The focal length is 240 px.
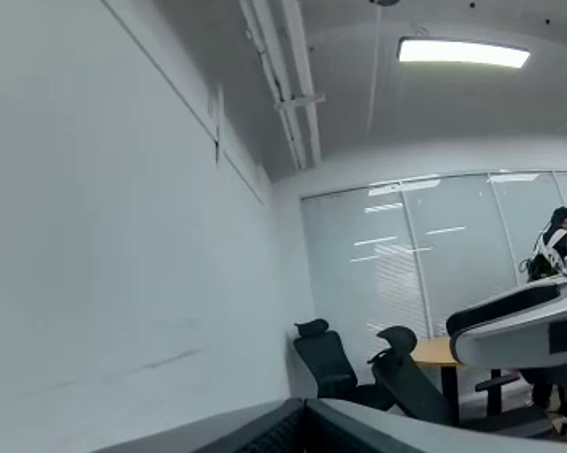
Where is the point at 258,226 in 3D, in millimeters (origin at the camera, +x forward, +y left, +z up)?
(1856, 189, 2)

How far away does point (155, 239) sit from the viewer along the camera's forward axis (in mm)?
706

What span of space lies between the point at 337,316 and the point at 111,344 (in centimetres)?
202.2

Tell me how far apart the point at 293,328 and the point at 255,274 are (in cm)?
95.2

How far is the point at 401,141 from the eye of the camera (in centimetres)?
258.8

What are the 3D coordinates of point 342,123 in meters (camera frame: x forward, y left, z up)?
(2.780, -0.661, 1.222)

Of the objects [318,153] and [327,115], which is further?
[327,115]

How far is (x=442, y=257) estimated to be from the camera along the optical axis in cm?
211.5

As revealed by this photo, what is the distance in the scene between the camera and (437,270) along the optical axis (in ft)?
6.849

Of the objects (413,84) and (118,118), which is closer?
(118,118)

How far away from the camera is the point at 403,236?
2.268 metres

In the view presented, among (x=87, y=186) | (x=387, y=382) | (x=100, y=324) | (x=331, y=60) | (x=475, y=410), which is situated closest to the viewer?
(x=100, y=324)

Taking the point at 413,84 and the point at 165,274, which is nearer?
the point at 165,274

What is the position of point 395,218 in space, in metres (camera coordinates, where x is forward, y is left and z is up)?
(2.341, -1.128, 0.111)

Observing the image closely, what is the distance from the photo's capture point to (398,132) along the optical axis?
262.4 cm

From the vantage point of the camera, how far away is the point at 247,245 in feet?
4.983

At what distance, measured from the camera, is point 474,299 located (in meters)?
1.910

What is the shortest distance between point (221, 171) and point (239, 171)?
0.302 metres

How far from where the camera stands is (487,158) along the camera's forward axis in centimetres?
232.3

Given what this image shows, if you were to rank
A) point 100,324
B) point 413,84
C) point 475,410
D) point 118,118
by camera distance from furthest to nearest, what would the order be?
point 413,84
point 475,410
point 118,118
point 100,324

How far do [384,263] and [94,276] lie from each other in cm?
226.3

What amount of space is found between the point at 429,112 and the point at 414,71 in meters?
0.521

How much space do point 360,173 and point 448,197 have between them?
0.987m
